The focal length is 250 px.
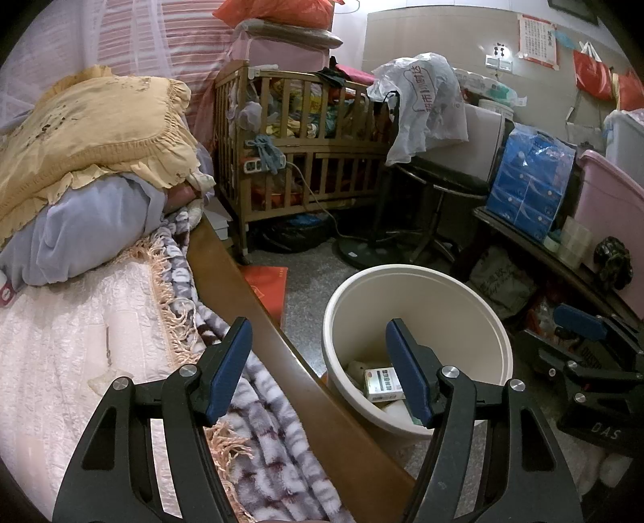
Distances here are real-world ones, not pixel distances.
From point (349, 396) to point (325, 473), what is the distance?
82 mm

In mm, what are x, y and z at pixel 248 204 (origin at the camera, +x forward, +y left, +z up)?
(969, 285, 240)

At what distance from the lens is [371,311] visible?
1.321ft

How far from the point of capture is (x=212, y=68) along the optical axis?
1.026 m

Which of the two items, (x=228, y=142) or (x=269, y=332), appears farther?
(x=228, y=142)

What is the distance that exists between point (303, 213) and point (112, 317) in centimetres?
100.3

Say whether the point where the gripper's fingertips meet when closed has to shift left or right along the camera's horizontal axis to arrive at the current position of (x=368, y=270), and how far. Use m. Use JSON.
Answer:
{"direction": "right", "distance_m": 0.074}

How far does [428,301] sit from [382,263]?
2.496ft

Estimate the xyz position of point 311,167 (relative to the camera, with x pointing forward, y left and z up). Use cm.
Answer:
(104.2, 3.1, 41.9)

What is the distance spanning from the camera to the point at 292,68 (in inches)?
36.83

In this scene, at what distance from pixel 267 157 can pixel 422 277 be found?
732 millimetres

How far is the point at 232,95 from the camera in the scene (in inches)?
31.11

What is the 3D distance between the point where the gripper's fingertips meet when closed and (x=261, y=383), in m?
0.107

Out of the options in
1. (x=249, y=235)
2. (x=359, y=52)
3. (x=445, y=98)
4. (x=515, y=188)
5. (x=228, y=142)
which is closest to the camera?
(x=515, y=188)

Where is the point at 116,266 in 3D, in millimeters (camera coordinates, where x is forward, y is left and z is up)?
(300, 324, -7)

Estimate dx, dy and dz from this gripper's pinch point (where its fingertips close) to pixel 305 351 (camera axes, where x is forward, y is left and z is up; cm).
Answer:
(65.8, 4.3, -26.1)

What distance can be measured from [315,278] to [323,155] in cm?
54.3

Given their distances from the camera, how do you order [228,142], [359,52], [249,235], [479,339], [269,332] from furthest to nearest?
1. [359,52]
2. [249,235]
3. [228,142]
4. [479,339]
5. [269,332]

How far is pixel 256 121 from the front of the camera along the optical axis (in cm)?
75.8

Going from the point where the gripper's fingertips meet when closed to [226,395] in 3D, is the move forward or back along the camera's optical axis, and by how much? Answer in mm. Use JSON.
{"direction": "back", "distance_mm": 55}

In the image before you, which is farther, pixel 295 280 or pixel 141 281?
pixel 295 280

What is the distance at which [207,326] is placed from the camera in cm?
24.1

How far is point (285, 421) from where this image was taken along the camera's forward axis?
0.552 ft

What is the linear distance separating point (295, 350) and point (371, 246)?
3.477ft

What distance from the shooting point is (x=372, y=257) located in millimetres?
1180

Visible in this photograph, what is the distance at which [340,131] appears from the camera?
1.001 meters

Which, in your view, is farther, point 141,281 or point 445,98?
point 445,98
